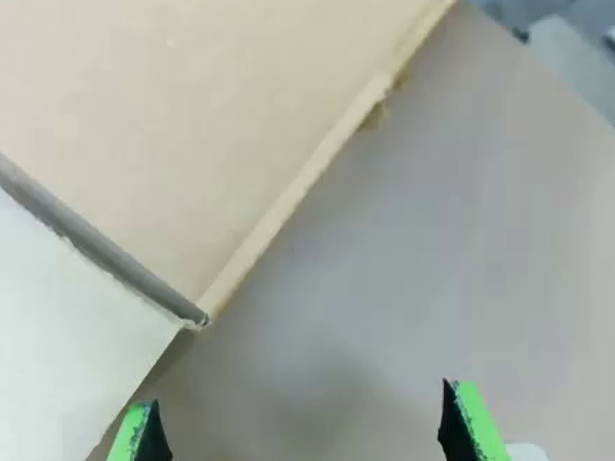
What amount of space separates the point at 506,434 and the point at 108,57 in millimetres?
258

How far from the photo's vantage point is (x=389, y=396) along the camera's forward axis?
9.60 inches

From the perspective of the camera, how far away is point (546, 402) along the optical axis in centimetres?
25.8

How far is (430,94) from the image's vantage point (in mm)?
284

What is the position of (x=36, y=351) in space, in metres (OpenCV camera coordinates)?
(-0.076, 0.032, 0.126)

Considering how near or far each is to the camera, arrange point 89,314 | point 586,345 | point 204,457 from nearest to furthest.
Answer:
point 89,314, point 204,457, point 586,345

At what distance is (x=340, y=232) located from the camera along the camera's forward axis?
0.257m

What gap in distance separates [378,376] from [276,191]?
14.0 cm

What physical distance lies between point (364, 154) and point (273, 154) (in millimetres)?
133

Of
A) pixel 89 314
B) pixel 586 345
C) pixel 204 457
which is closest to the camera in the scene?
pixel 89 314

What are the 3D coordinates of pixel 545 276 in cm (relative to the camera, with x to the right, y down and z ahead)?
(13.6, 2.4, 27.3)

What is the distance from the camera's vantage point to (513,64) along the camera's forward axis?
301mm

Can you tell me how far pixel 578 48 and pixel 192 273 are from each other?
1.668 m

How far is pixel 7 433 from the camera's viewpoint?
120 millimetres

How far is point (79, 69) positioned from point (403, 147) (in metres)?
0.182

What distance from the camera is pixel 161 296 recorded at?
0.133 meters

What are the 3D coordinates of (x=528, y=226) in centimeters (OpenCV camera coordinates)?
(12.7, -0.4, 27.7)

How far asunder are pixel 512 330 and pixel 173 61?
220 millimetres

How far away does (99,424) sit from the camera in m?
0.125

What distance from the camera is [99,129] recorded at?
13.1cm

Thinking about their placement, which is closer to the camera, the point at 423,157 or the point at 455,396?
the point at 455,396

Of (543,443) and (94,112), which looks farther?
(543,443)

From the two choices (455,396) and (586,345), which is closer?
(455,396)
